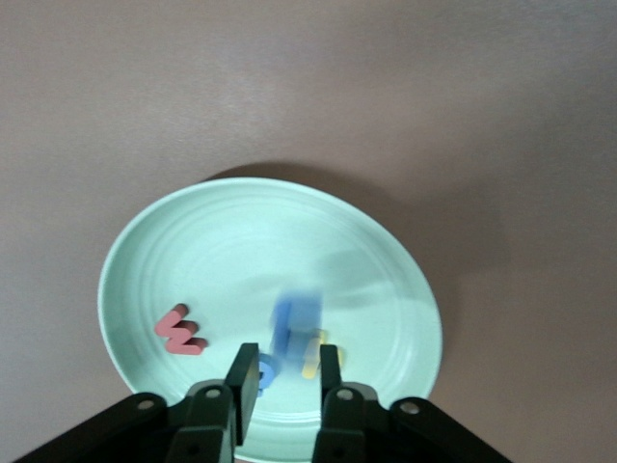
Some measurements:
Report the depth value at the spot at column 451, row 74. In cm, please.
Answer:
17.6 centimetres
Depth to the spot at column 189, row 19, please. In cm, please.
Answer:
18.0 centimetres
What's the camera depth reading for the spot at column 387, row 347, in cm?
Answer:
22.6 centimetres
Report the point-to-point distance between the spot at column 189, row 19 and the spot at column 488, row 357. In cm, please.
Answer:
25.5 centimetres
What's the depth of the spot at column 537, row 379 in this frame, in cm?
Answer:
23.6 centimetres
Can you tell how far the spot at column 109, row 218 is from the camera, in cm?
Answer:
22.7 centimetres
